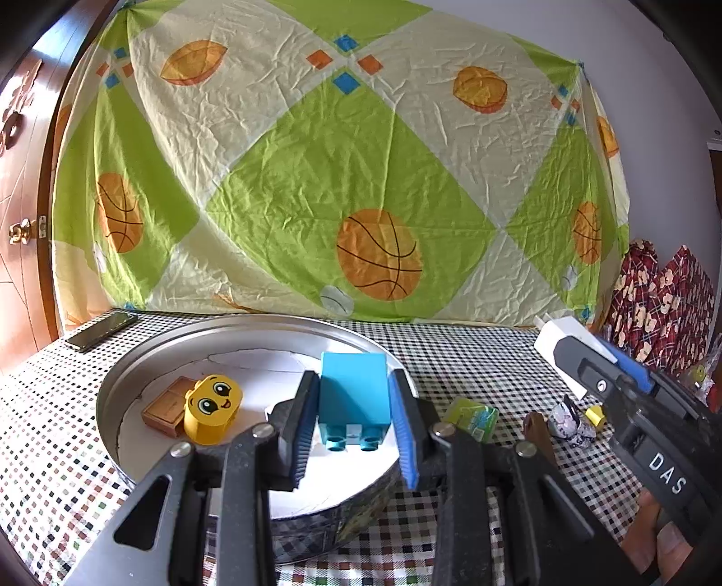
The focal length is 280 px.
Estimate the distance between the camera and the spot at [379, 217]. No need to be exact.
44 centimeters.
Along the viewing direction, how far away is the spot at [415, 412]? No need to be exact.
9 centimeters.
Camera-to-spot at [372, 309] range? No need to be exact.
51 centimeters.
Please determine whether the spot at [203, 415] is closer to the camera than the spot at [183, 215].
Yes.
